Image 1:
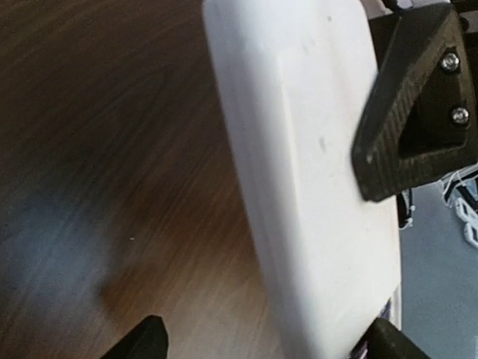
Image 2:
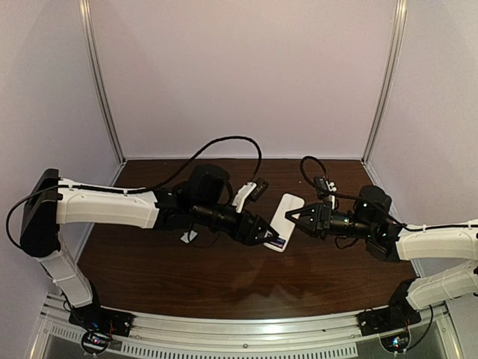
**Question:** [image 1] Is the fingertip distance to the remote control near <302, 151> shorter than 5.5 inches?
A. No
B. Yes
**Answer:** B

